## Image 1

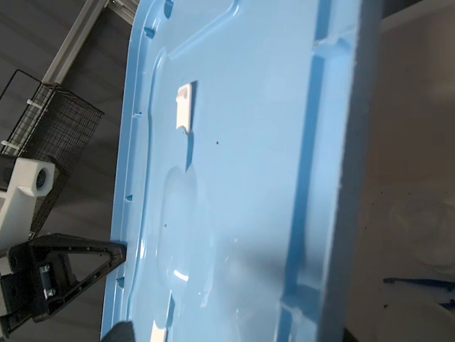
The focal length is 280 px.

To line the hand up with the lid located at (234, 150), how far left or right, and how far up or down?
4 millimeters right / 42 millimeters up.

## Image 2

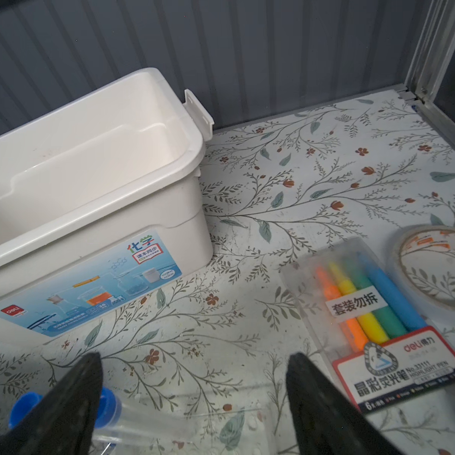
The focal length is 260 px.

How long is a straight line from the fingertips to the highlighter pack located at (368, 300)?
227 millimeters.

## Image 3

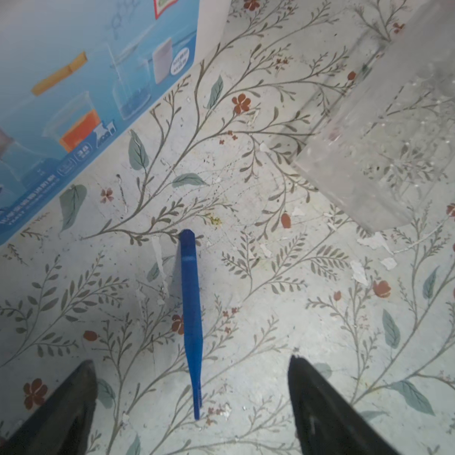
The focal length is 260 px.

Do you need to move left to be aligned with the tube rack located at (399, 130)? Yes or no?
No.

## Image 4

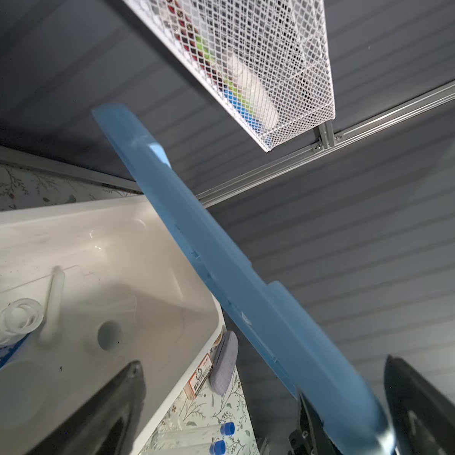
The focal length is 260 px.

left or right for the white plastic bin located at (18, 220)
Left.

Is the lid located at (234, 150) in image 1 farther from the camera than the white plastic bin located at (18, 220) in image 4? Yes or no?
No.

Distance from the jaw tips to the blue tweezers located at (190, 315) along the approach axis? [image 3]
65 millimeters.

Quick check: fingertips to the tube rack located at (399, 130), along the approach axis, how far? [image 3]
148 millimeters.

